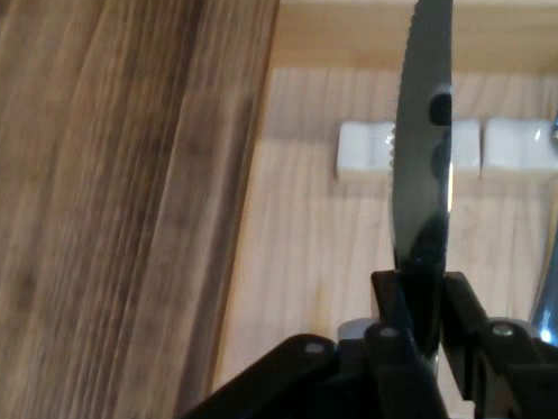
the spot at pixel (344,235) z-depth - 20.1 inches
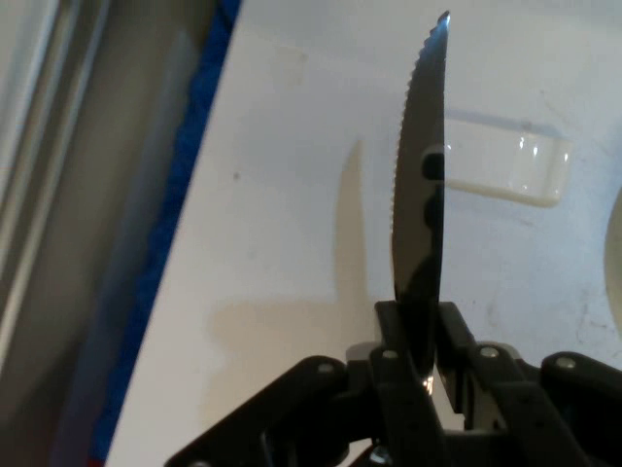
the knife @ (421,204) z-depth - 6.2 inches
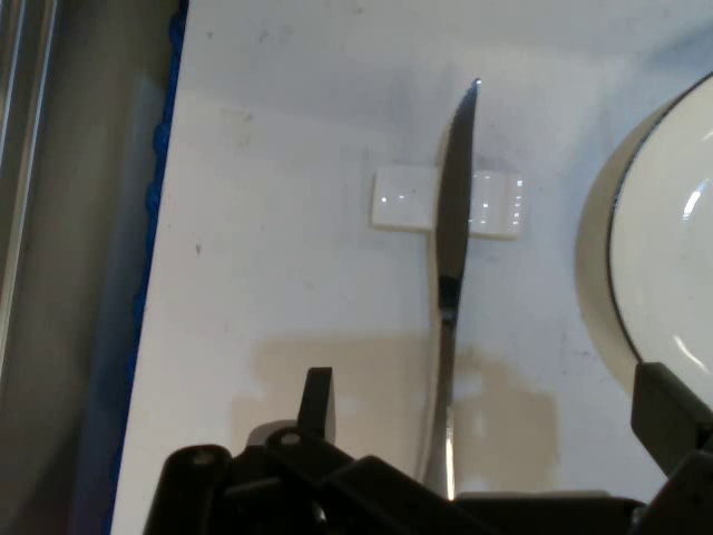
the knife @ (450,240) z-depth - 13.1 inches
